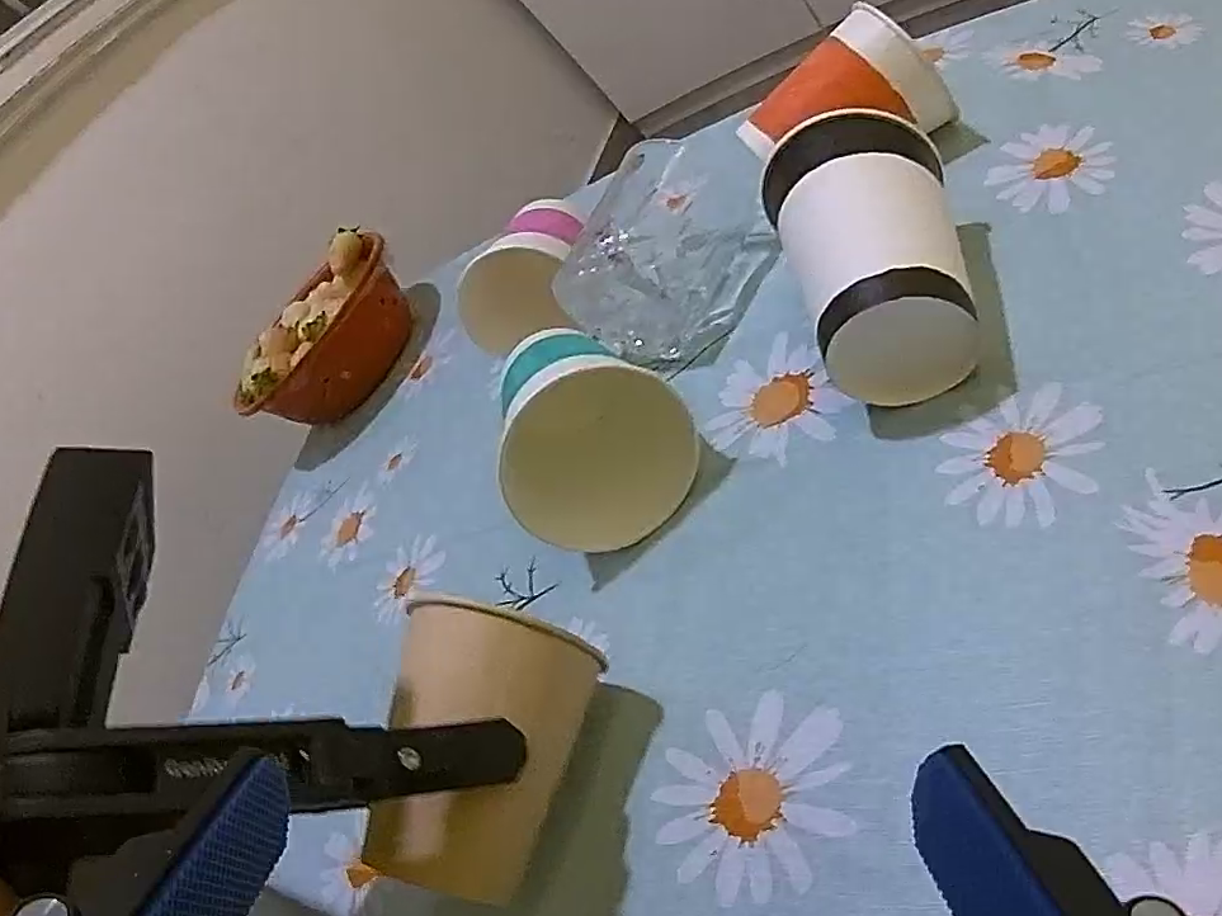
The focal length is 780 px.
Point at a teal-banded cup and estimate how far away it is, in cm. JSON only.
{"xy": [600, 448], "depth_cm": 28.2}
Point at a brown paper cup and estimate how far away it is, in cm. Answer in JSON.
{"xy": [473, 660], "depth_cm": 22.8}
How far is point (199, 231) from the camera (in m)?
0.849
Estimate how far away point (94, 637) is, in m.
0.169
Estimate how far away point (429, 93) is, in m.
1.195
